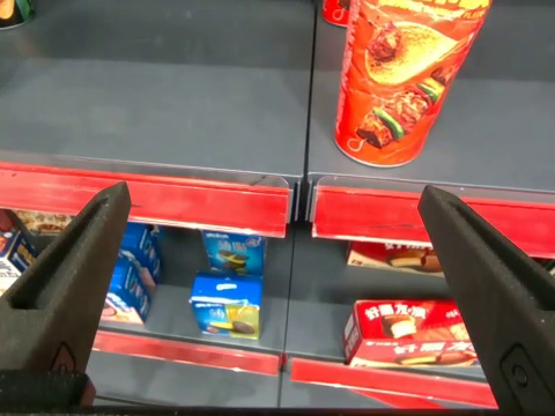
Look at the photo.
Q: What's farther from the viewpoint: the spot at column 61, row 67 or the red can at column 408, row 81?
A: spot at column 61, row 67
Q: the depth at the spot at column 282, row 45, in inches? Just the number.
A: 14.8
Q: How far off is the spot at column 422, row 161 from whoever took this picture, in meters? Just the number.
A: 0.281
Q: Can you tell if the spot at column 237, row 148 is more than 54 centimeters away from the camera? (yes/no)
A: No
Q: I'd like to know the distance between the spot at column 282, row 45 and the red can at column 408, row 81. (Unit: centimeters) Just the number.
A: 19.1
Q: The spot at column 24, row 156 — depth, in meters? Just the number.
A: 0.282
